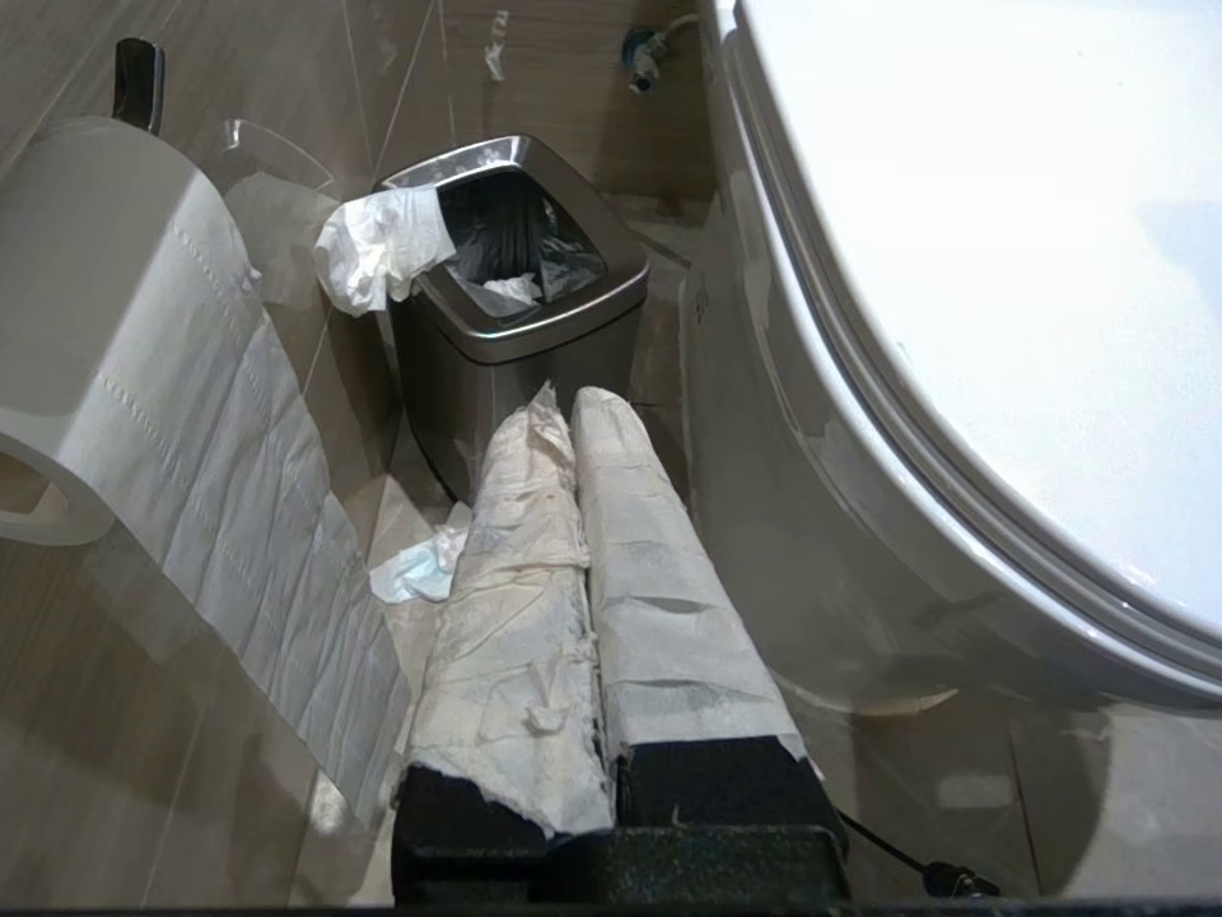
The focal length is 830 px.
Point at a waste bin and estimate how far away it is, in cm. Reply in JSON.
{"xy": [489, 345], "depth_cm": 65.5}
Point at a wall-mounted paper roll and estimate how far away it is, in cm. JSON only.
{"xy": [87, 352], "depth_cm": 20.6}
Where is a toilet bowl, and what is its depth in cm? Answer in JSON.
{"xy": [992, 297], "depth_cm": 41.3}
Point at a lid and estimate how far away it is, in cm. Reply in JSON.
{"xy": [1031, 167], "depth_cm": 45.6}
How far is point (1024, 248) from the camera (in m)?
0.428
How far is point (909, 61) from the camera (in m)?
0.499
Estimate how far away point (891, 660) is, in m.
0.599
